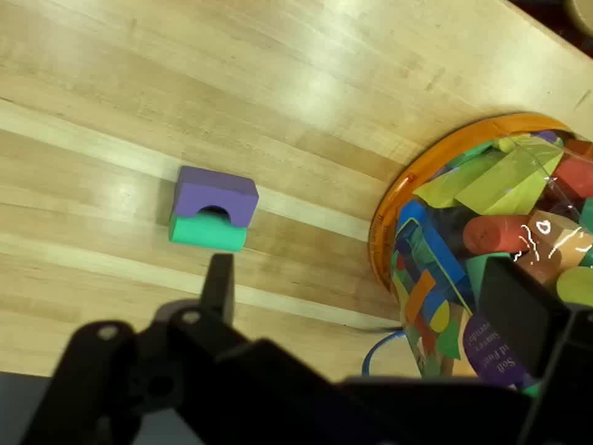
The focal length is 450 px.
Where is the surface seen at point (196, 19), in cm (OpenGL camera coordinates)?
(-8.3, 16.9, -37.4)

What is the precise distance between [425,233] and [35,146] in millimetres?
380

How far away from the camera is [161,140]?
0.418 meters

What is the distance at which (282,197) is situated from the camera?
0.486m

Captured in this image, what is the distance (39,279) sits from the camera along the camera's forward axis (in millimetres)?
461

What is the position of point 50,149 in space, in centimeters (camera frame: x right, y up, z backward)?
(-22.0, 6.6, -39.6)

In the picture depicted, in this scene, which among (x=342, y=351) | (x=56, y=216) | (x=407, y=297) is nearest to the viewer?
(x=56, y=216)

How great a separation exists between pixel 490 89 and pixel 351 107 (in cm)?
15.7

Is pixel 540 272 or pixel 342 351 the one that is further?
pixel 342 351

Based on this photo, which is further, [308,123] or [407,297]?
[407,297]

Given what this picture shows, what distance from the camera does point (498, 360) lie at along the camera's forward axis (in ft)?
1.219

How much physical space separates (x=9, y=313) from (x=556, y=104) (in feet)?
2.112

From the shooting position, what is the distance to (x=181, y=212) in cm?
42.4

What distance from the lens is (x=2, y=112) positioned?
1.213 ft

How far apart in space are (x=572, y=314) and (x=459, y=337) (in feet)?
0.995

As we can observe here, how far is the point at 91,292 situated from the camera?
0.487 m

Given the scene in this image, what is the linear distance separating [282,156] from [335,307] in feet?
0.783

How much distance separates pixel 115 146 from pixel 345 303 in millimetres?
350

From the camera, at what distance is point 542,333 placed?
129 millimetres

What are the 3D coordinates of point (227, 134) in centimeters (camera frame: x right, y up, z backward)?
(-6.6, 8.5, -43.2)

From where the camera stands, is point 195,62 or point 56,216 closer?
point 195,62

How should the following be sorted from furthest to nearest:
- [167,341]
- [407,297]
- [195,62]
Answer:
1. [407,297]
2. [195,62]
3. [167,341]

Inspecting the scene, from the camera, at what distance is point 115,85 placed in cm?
38.3
